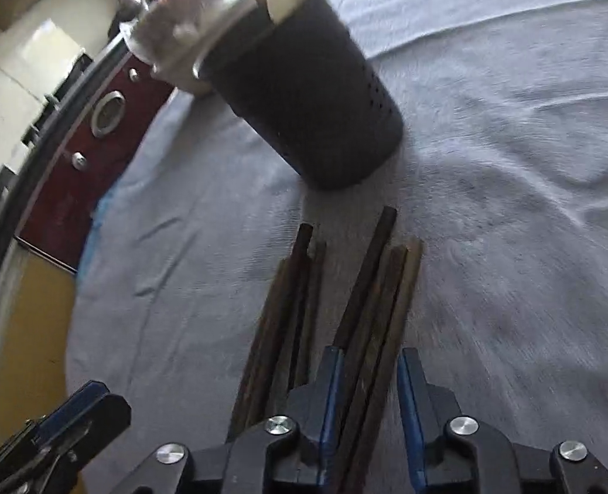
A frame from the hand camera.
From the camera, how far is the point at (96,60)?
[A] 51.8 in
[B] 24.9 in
[B] 24.9 in

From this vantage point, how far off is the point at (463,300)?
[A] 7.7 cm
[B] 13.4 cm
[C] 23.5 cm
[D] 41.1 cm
[B] 13.4 cm

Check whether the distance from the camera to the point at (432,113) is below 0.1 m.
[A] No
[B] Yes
[A] No

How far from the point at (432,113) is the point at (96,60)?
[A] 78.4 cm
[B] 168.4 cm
[A] 78.4 cm

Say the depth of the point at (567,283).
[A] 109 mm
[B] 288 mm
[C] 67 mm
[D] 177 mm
[A] 109 mm

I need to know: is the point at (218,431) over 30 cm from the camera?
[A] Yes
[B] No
[B] No

